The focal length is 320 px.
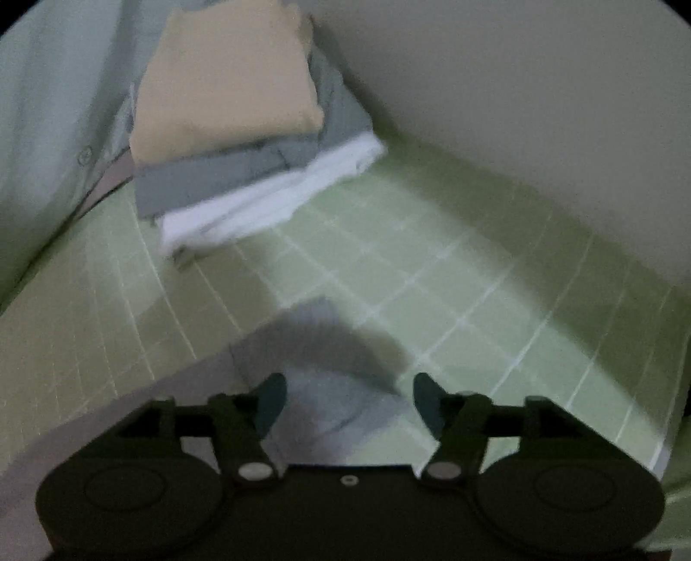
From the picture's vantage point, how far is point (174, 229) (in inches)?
9.81

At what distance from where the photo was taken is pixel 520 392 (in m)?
0.17

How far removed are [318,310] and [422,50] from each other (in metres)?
0.27

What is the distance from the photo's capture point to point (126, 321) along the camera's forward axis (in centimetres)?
22.9

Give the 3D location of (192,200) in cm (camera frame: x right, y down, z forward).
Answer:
(-14.3, -8.5, 25.1)

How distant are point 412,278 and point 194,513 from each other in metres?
0.21

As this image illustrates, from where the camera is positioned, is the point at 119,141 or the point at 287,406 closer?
the point at 287,406

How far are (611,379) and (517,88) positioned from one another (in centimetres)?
24.3

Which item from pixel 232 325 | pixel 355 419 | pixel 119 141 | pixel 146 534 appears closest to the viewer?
pixel 146 534

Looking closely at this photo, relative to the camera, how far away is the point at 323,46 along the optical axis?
33.1cm

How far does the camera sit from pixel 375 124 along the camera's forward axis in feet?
1.26

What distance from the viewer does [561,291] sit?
209 mm

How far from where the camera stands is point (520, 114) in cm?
22.4

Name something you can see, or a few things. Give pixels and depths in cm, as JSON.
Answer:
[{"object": "pale wall", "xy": [540, 108], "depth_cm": 20.4}, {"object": "mat", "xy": [497, 310], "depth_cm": 20.5}]

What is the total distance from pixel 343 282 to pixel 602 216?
0.24 m

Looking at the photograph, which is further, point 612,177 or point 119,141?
point 119,141

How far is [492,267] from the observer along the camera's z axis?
9.01 inches

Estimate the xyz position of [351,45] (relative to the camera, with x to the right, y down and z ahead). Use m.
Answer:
(-0.003, -0.303, 0.302)
